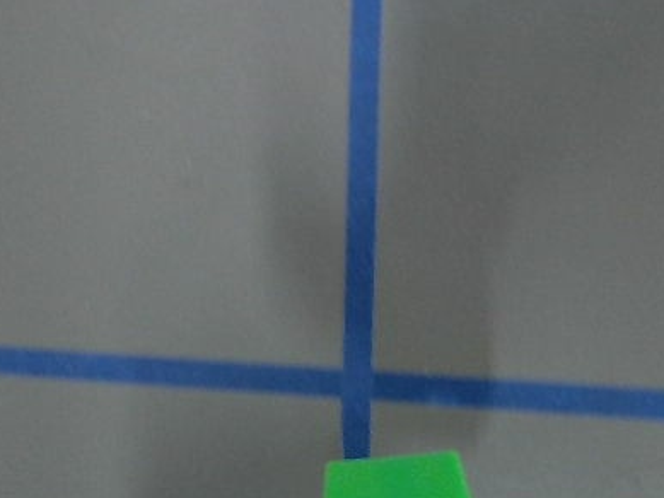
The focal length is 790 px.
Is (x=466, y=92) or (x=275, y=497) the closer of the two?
(x=466, y=92)

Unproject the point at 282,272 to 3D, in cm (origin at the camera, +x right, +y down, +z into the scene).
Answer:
(-1.7, 0.8, 27.3)

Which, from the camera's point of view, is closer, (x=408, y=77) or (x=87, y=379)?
(x=408, y=77)

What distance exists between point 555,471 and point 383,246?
0.094m

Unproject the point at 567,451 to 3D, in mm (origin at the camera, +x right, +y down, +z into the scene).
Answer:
(78, 67, 264)

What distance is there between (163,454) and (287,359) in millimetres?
58

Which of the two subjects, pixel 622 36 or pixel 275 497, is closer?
pixel 622 36

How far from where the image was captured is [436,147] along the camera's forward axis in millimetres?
261

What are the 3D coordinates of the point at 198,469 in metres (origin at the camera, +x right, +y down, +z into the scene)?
(-0.047, 0.078, 0.284)

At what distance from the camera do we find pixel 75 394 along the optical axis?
288 mm

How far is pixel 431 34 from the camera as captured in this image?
0.845 ft

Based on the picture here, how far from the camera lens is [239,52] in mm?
267

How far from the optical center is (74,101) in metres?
0.278

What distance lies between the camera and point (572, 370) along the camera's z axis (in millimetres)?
262

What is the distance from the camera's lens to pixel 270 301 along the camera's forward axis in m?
0.275

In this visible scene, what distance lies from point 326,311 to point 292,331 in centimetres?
1.4

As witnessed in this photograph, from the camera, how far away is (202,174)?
27.3 centimetres

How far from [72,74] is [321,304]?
11.9 cm

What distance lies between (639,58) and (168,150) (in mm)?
160

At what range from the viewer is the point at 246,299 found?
0.904ft

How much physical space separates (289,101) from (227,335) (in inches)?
3.30
